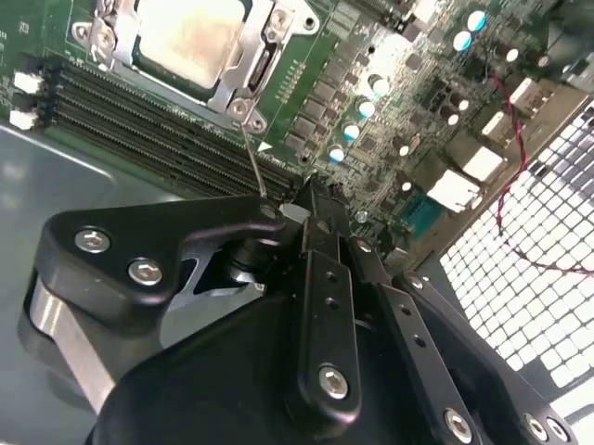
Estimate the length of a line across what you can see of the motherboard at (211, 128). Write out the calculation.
Actual size ≈ 24.7 cm
Endpoints: (19, 128), (513, 128)
Size in the image = 513 − 19 = 494 px
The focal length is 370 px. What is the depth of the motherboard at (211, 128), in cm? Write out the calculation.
Depth = focal length × actual size / size in the image = 370 × 24.7 / 494 = 18.5 cm
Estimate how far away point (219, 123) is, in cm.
19.7
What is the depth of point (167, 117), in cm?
19.6
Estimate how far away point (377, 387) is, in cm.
7.3
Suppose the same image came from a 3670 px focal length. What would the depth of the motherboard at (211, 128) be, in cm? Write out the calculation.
Depth = focal length × actual size / size in the image = 3670 × 24.7 / 494 = 183.5 cm
